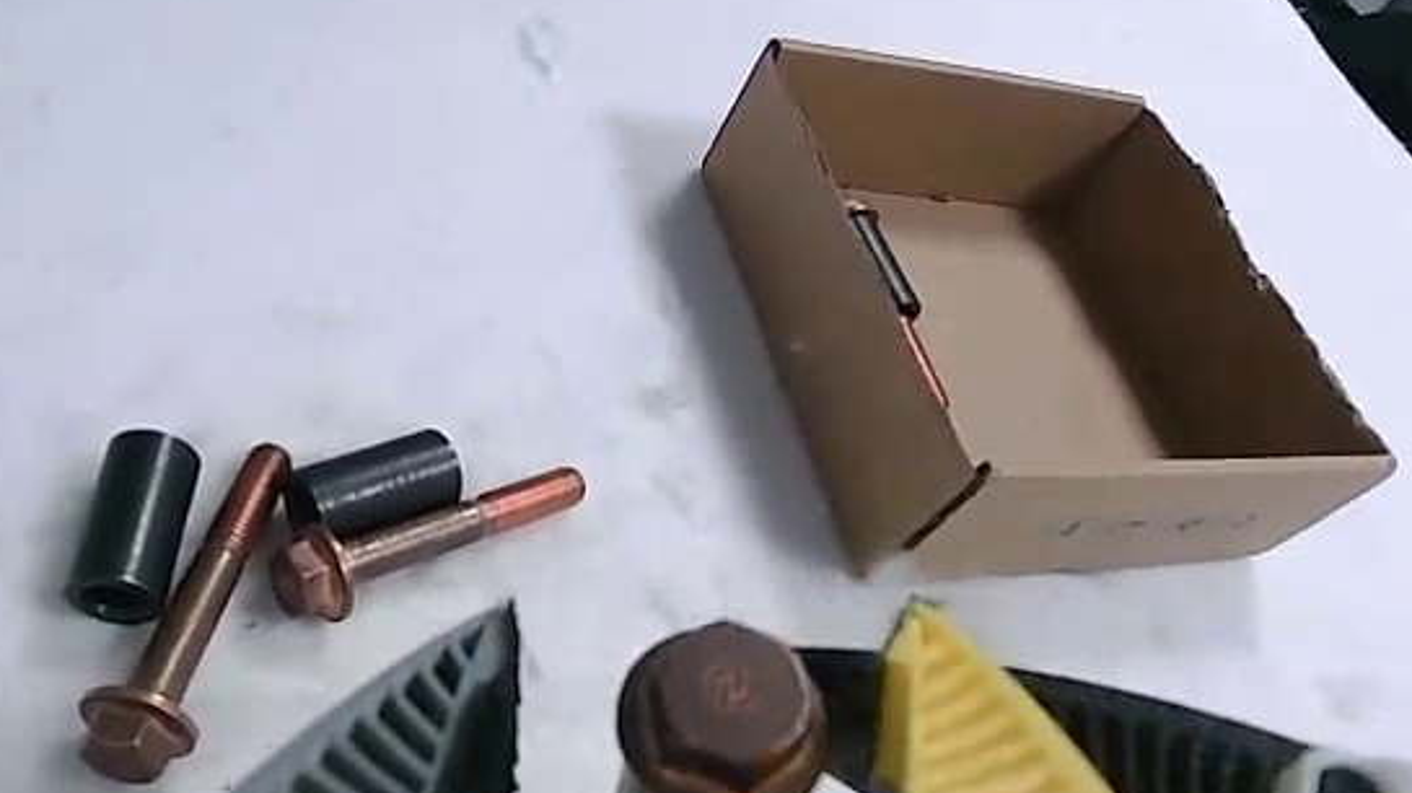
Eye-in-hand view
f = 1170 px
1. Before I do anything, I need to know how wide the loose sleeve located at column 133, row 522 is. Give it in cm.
1.7 cm
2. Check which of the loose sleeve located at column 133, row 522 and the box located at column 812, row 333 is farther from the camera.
the box
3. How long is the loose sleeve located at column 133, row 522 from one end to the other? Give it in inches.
1.5 in
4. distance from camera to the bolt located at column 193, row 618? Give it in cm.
21.4 cm
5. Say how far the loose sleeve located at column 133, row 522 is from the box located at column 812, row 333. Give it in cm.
17.3 cm
